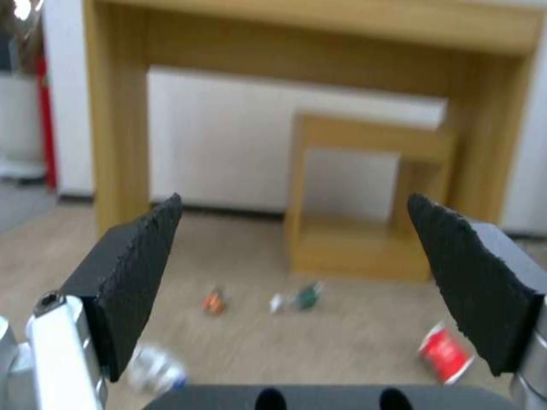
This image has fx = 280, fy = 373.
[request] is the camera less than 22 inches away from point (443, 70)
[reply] no
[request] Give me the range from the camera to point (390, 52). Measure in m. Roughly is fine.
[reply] Approximately 1.08 meters.
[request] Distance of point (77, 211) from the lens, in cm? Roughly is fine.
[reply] Maybe 140 centimeters.
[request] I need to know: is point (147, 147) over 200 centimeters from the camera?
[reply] no
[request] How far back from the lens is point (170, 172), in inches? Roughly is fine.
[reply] Around 57 inches.
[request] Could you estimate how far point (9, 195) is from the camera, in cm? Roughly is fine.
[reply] That's 149 centimeters.
